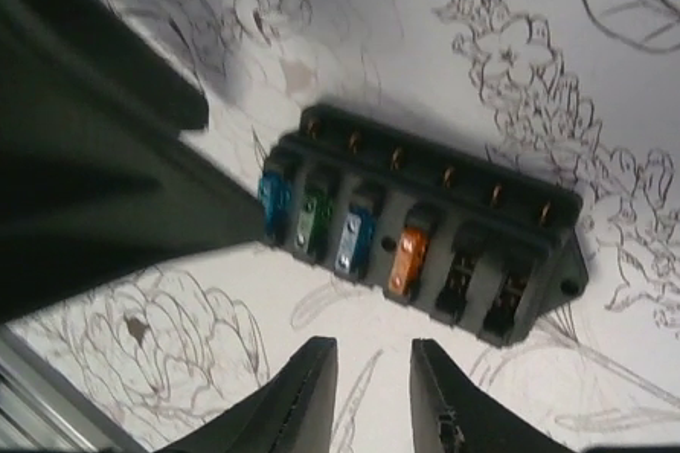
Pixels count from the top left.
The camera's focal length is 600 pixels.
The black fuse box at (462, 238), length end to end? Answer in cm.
10.4
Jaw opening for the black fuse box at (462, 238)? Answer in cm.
4.9
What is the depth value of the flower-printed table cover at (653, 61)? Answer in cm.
15.7
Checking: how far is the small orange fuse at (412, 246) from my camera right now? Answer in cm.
16.9
